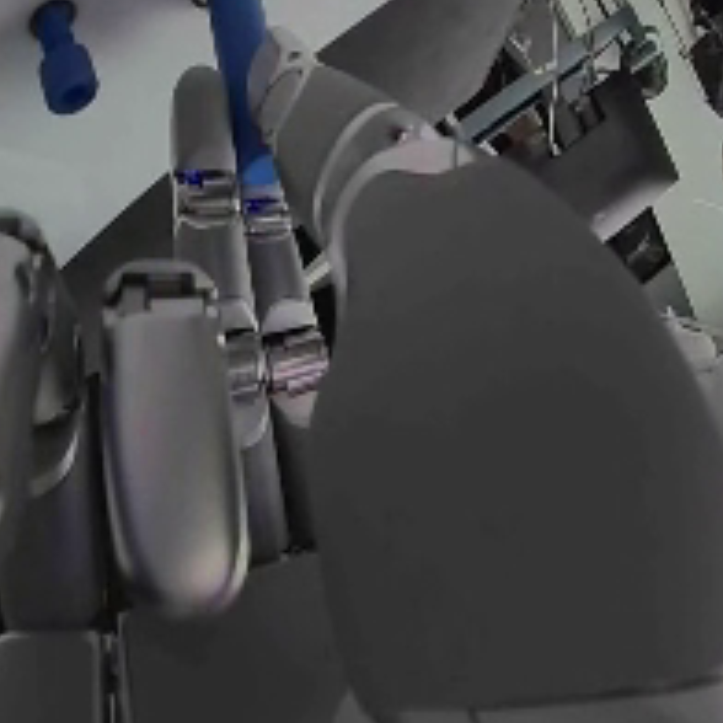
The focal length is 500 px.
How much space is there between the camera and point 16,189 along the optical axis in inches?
5.84

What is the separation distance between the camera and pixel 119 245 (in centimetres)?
28.0

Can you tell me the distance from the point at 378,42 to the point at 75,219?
0.612 feet

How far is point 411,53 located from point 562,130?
3.869 feet

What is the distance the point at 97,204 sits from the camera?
0.211 metres

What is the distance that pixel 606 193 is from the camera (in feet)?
4.209

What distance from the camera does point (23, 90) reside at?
4.32 inches

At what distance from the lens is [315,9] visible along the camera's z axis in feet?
0.607

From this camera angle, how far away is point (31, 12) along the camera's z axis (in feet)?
0.293

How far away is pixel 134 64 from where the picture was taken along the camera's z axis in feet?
0.447

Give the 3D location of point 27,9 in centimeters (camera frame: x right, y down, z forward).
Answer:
(-8.0, -6.3, 8.8)

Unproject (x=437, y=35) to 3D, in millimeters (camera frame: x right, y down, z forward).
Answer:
(54, -184, 315)

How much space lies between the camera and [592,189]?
129.3cm

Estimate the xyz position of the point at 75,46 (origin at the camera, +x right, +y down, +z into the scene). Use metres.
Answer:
(-0.067, -0.056, 0.093)

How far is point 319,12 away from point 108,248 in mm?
172
